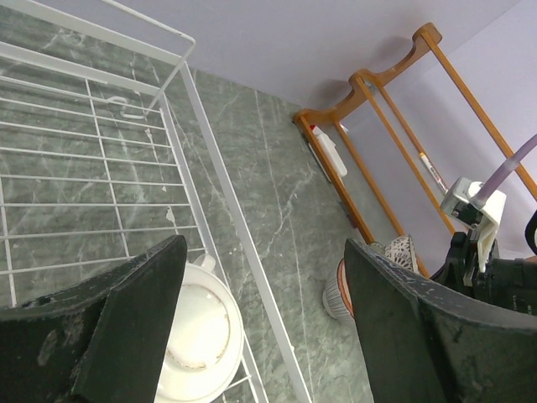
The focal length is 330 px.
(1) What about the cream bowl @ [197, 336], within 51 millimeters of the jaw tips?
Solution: No.
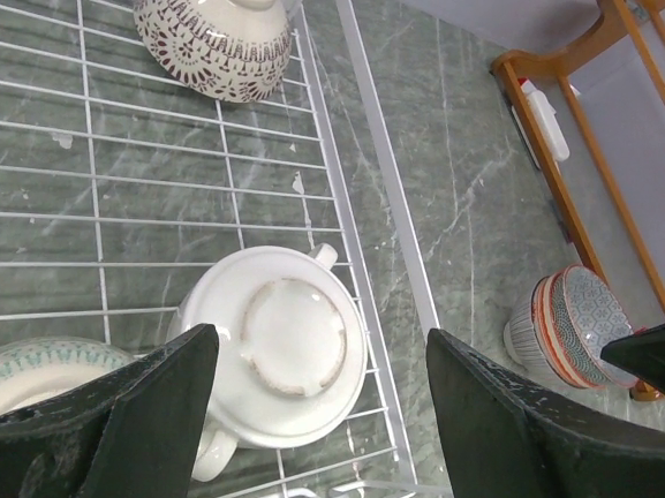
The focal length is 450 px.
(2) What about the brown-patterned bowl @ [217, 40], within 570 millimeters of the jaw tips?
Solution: Yes.
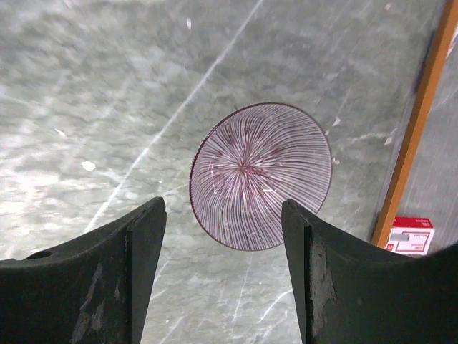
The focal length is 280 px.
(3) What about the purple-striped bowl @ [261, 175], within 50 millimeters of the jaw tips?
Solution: No.
